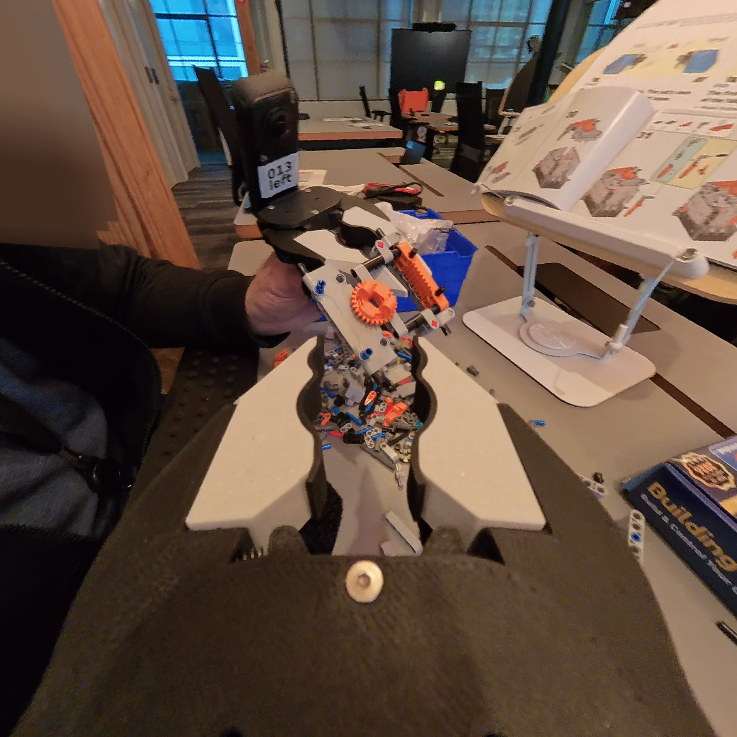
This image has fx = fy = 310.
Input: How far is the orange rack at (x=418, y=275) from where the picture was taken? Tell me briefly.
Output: Roughly 21.4 centimetres.
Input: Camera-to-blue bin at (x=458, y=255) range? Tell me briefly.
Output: Looks like 46.1 centimetres.
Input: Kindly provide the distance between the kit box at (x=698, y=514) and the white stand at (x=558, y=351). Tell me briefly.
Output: Looks like 24.4 centimetres.
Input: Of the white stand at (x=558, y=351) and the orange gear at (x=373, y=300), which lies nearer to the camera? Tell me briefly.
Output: I'd say the orange gear.
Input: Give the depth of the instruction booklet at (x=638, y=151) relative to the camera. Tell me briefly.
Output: I'd say 31.5 centimetres.
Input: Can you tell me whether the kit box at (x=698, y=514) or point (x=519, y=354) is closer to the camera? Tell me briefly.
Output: That would be the kit box at (x=698, y=514).
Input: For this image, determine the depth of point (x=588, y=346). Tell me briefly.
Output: It's 44.1 centimetres away.
